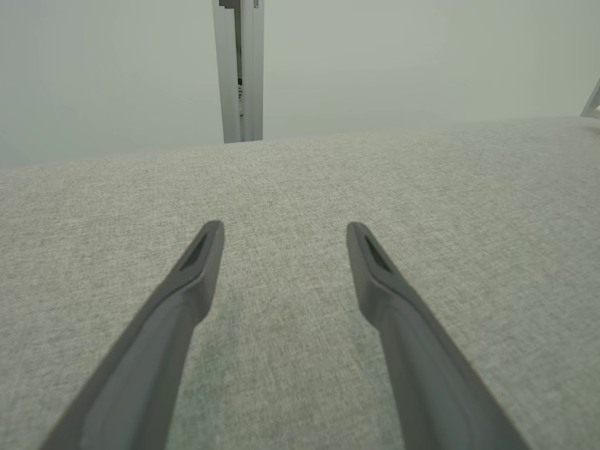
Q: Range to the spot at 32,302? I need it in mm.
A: 107
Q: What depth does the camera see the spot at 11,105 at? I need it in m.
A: 0.405
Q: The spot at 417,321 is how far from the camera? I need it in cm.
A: 7.0
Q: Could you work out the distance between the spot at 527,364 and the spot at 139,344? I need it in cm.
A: 12.0
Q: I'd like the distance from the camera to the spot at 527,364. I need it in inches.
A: 4.2
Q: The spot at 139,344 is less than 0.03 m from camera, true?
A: No
